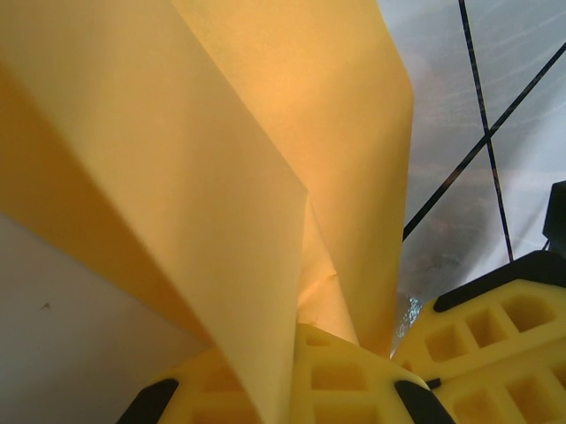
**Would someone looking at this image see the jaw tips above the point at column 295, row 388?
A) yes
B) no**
A

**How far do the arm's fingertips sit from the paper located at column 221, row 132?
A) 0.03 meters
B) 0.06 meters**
B

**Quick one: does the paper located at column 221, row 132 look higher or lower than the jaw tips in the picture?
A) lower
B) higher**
B

